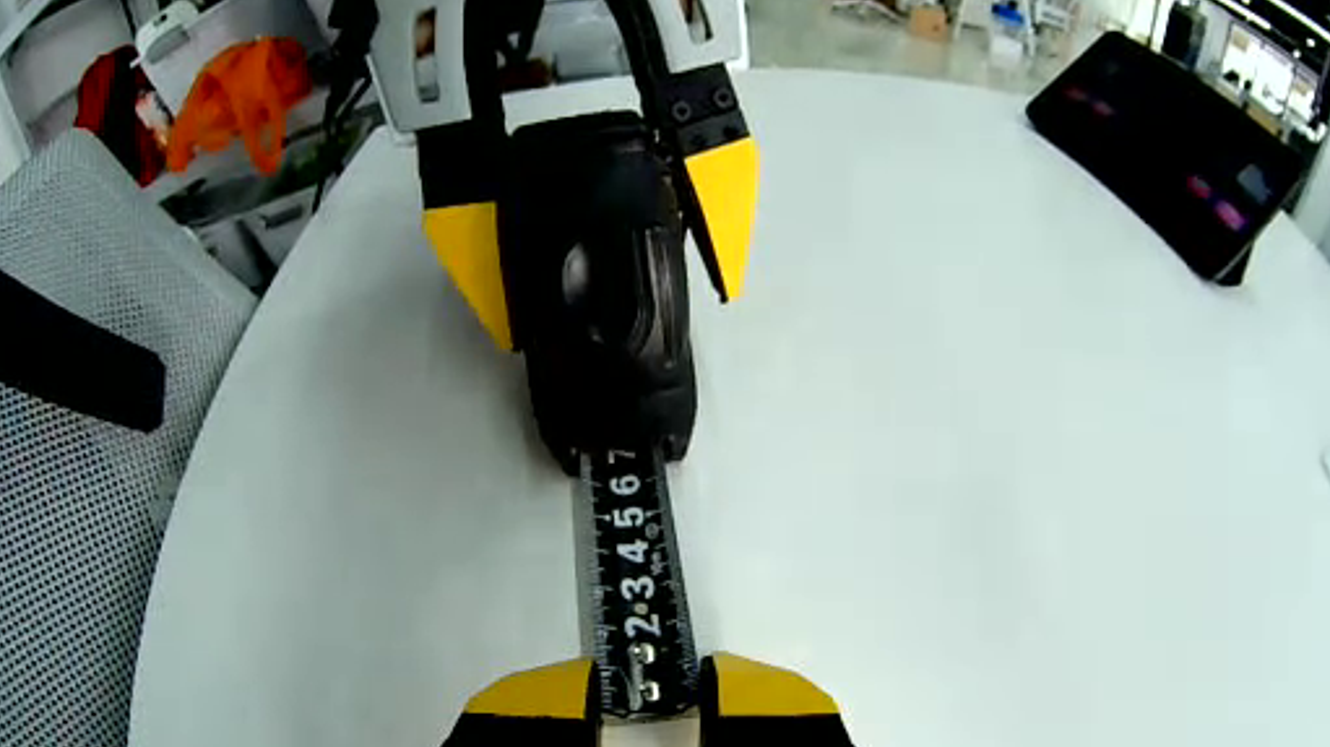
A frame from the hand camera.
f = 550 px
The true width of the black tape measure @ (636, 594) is 0.9 inches.
